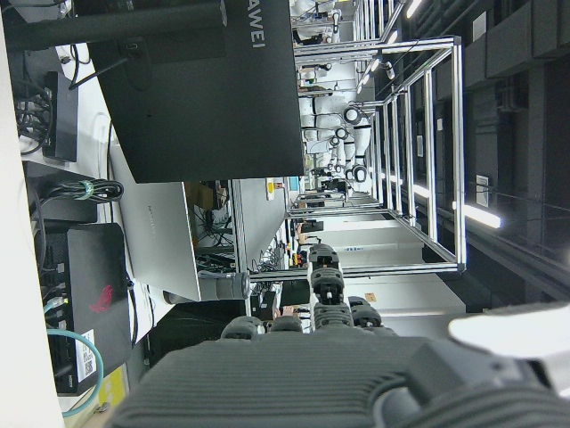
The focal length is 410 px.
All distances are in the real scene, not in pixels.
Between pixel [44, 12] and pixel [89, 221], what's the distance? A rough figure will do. Approximately 346 mm.
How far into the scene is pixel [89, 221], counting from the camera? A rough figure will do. That's 753 mm.
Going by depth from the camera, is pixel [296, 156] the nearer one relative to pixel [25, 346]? No
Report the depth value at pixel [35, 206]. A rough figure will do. Somewhere near 571 mm.
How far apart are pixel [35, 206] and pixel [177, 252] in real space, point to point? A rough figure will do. That's roughly 300 mm.
